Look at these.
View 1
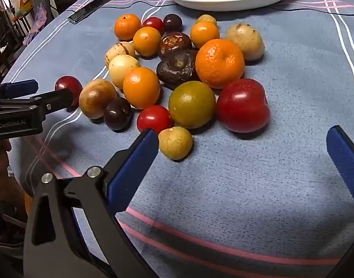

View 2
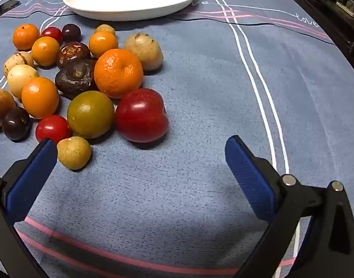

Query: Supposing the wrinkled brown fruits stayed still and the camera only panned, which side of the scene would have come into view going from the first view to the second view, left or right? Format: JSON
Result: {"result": "right"}
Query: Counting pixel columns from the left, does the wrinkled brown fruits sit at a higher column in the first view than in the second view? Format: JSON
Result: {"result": "yes"}
